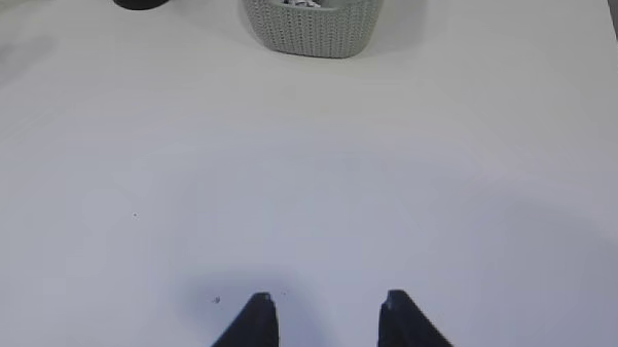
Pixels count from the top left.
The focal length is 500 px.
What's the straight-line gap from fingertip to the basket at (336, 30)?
roughly 432 millimeters
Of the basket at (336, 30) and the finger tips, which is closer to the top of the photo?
the basket at (336, 30)
